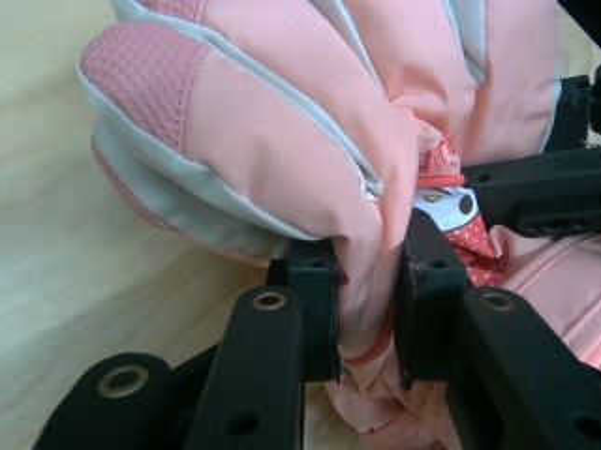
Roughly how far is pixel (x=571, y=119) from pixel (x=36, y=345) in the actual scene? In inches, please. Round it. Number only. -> 6
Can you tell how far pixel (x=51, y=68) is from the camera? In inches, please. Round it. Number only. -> 6
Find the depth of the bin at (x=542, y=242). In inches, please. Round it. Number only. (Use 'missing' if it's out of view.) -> missing
